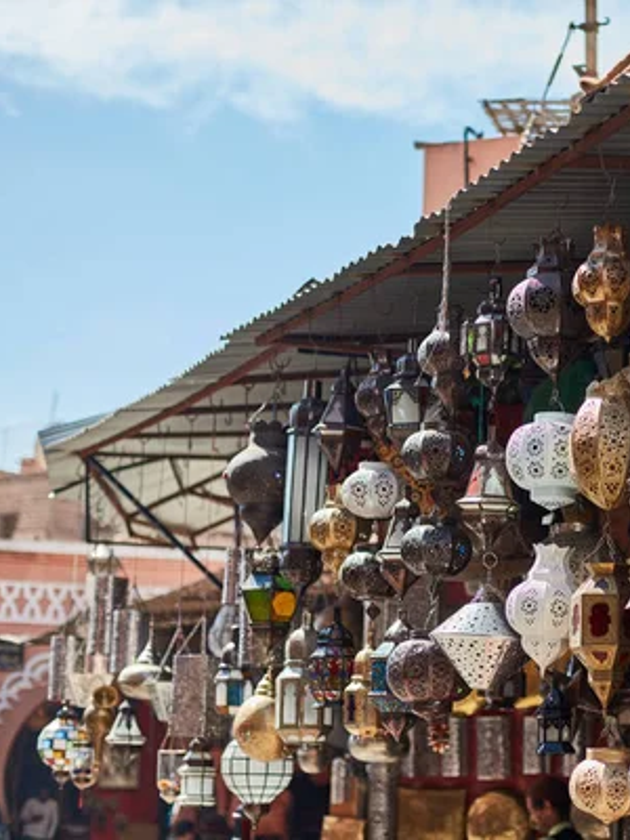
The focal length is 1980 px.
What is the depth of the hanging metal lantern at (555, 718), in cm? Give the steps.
Edges: (552, 681), (556, 756)
Actual size ≈ 24.1 cm
Apparent size = √((556 − 552)² + (756 − 681)²) = 75 px
Distance from the camera = focal length × actual size ÷ apparent size = 1980 × 24.1 ÷ 75 = 636.2 cm
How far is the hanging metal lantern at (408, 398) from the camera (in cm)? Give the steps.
Edges: (402, 354), (402, 444)
Actual size ≈ 28.3 cm
Apparent size = 444 − 354 = 90 px
Distance from the camera = focal length × actual size ÷ apparent size = 1980 × 28.3 ÷ 90 = 622.6 cm
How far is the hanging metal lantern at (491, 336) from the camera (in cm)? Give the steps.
Edges: (497, 278), (491, 393)
Actual size ≈ 34.0 cm
Apparent size = √((497 − 491)² + (393 − 278)²) = 115 px
Distance from the camera = focal length × actual size ÷ apparent size = 1980 × 34.0 ÷ 115 = 585.4 cm
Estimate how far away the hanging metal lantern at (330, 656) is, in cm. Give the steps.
Edges: (340, 609), (322, 703)
Actual size ≈ 34.5 cm
Apparent size = √((340 − 322)² + (703 − 609)²) = 96 px
Distance from the camera = focal length × actual size ÷ apparent size = 1980 × 34.5 ÷ 96 = 711.6 cm
